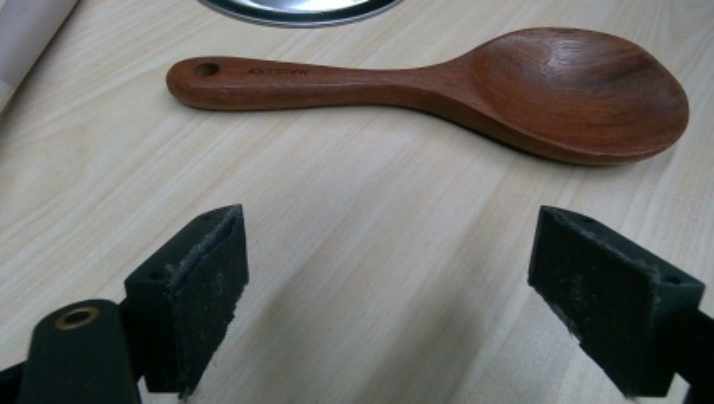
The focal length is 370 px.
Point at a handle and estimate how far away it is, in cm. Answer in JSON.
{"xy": [214, 83], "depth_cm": 14.5}
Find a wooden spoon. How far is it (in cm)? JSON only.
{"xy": [558, 90], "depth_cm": 16.0}
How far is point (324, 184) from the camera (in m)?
0.140
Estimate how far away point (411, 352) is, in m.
0.112
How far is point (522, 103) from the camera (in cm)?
15.1
